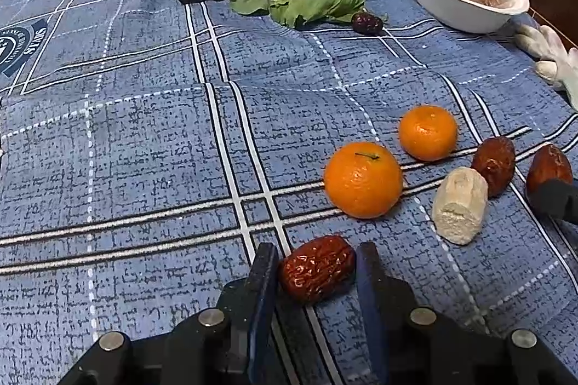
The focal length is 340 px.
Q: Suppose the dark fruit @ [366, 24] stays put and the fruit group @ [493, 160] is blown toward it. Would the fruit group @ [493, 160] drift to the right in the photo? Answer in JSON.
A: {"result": "no"}
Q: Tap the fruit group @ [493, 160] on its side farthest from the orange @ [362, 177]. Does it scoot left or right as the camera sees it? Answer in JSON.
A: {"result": "left"}
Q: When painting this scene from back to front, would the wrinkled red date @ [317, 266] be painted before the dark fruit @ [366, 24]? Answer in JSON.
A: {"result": "no"}
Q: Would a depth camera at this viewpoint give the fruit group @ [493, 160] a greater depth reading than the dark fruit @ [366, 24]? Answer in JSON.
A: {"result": "no"}
